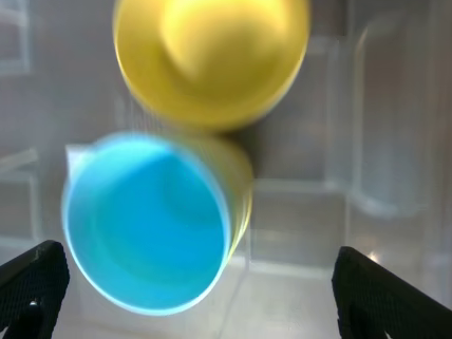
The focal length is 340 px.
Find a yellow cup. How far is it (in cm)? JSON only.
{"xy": [213, 20], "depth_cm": 24.5}
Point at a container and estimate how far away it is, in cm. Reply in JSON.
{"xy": [14, 92], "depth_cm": 32.9}
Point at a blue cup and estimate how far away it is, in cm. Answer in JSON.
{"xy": [148, 223], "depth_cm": 20.0}
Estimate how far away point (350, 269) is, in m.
0.086
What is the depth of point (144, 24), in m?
0.233
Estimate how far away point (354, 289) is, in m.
0.083
